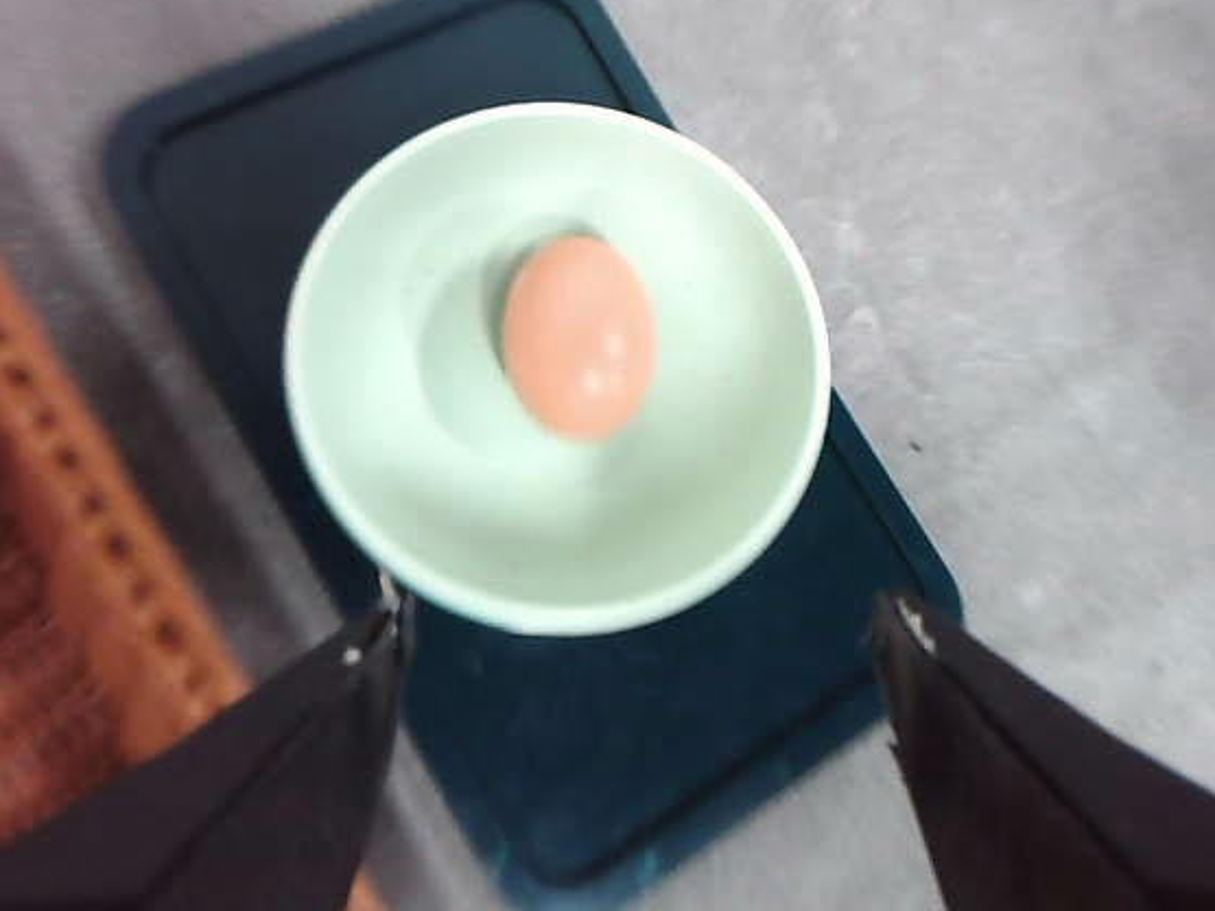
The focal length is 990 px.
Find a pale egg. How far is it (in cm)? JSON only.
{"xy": [575, 326], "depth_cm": 28.9}
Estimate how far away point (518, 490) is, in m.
0.30
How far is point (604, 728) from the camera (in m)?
0.29
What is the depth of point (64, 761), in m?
0.25
